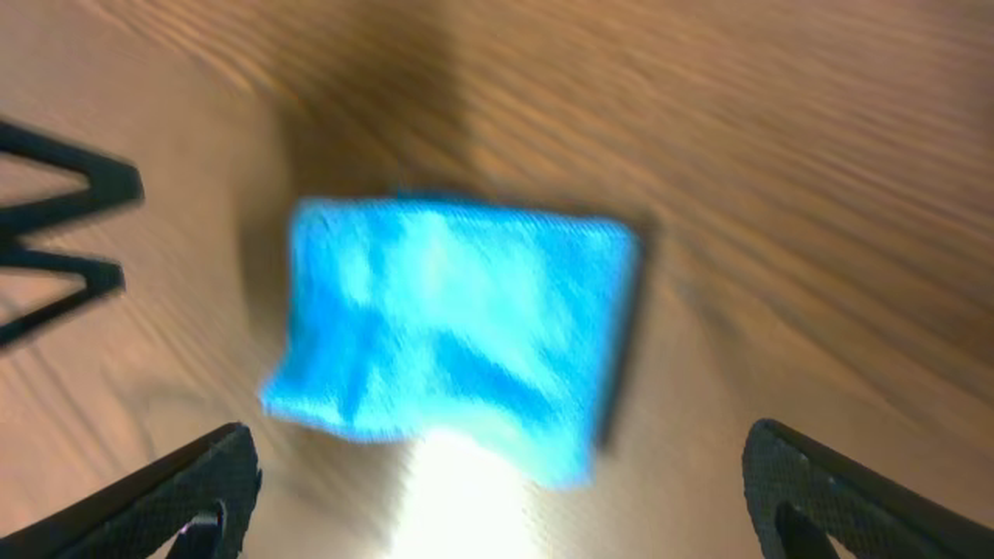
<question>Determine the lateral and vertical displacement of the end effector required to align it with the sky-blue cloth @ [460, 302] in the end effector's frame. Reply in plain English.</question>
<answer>You'd move 1.5 centimetres to the left and 3.4 centimetres down.</answer>
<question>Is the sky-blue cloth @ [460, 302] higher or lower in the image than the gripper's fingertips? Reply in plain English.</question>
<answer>In the image, the sky-blue cloth @ [460, 302] appears higher than the gripper's fingertips.</answer>
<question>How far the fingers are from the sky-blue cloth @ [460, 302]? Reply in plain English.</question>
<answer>Roughly 13.6 centimetres.</answer>
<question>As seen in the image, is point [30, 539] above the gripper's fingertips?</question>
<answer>No.</answer>
